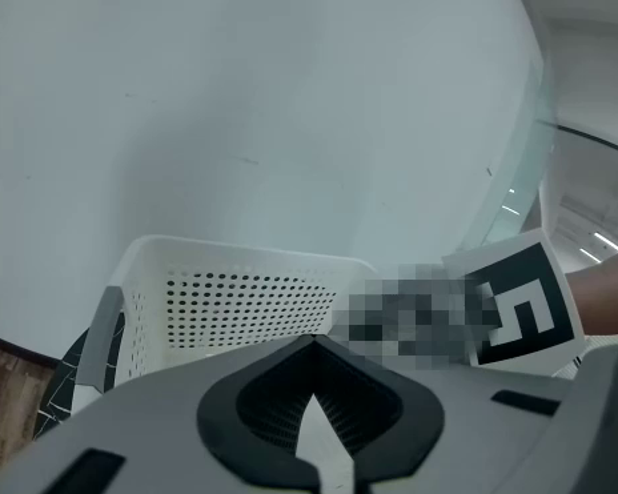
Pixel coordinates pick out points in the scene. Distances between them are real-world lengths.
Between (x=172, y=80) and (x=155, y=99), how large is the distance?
0.051m

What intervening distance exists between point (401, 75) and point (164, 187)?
67.3 centimetres

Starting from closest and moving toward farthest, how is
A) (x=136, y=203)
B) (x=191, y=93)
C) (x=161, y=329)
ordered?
(x=161, y=329), (x=191, y=93), (x=136, y=203)

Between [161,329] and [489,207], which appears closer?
[161,329]

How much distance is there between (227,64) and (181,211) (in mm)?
335

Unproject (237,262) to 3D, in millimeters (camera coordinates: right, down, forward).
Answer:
(-95, 22, 261)

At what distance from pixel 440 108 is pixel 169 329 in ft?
2.959

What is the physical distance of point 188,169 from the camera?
382 millimetres

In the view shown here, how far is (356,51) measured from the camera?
0.353 m

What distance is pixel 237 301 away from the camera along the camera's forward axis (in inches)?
11.44

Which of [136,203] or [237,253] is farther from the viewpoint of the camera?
[136,203]

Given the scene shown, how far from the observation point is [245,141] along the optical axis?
0.397 m

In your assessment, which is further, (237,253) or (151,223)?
(151,223)

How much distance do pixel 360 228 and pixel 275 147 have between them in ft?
1.205

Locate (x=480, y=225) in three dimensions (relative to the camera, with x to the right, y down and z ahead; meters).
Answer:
(0.951, -0.107, 0.912)

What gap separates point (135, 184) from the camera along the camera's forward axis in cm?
34.8

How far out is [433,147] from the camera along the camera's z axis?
57.9cm

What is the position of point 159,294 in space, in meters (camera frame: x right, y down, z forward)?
(-0.194, 0.064, 0.224)

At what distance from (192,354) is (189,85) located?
50.5 centimetres

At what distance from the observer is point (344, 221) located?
0.603 meters

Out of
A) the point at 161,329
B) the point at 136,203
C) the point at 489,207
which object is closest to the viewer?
the point at 161,329

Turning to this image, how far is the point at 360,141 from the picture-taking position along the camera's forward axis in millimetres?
487

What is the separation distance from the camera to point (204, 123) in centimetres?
34.6
